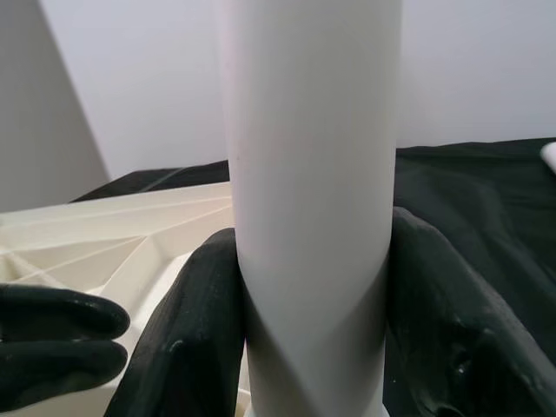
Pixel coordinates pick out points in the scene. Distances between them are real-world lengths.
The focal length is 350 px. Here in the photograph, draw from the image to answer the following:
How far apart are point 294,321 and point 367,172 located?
0.106 ft

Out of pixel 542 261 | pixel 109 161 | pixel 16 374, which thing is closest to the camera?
pixel 16 374

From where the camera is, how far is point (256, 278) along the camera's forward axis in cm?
7.1

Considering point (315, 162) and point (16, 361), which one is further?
point (16, 361)

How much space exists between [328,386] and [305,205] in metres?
0.040

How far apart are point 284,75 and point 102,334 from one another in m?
0.147

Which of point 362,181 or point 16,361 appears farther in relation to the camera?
point 16,361

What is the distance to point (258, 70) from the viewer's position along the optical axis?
6.2 cm

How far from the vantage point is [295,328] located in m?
0.070

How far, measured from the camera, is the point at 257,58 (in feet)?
0.201

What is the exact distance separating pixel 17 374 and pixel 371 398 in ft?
0.345

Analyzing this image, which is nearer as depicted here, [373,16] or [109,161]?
[373,16]

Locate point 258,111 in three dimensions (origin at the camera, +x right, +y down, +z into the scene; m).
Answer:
(-0.004, -0.017, 0.063)

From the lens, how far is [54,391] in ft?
0.402

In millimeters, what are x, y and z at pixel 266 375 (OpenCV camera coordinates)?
(-3, 38, 78)

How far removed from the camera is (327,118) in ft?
0.200

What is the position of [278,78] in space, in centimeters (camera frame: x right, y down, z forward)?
(0.0, -2.2, 6.0)

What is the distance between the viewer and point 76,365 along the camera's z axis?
129 mm

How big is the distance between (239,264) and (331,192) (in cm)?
2.6

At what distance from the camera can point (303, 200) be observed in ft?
0.209

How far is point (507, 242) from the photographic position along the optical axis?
13.79 inches

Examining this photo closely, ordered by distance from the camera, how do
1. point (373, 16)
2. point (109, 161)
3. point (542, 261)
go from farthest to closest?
point (109, 161) → point (542, 261) → point (373, 16)
